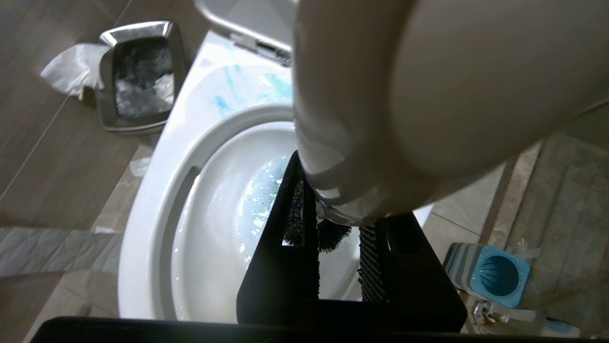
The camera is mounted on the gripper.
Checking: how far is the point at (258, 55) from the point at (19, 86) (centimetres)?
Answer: 43.0 centimeters.
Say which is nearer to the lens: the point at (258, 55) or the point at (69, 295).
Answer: The point at (258, 55).
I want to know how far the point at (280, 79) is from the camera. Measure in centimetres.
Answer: 43.6 centimeters.
